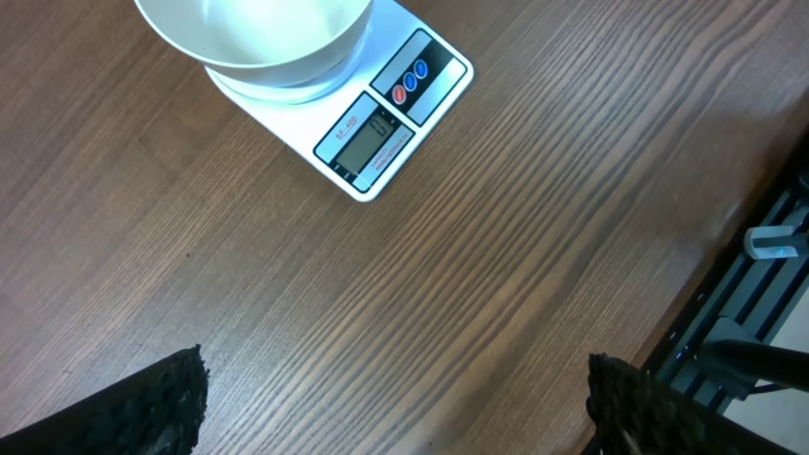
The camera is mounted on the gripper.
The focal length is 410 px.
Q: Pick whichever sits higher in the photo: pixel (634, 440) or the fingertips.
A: the fingertips
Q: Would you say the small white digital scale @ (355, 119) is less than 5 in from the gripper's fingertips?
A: no
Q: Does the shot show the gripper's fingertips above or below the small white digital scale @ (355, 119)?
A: below
